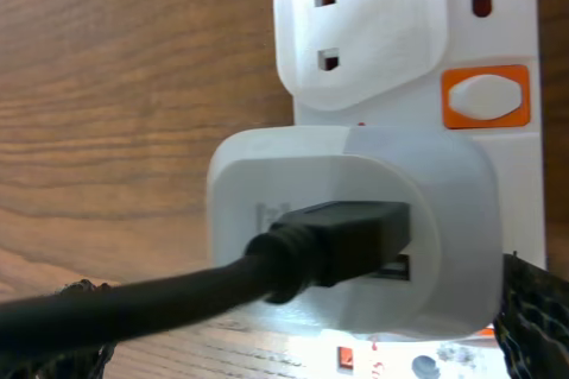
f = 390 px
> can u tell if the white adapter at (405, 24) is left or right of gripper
Looks like right.
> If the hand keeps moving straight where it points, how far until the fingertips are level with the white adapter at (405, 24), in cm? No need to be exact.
The white adapter at (405, 24): 3 cm.
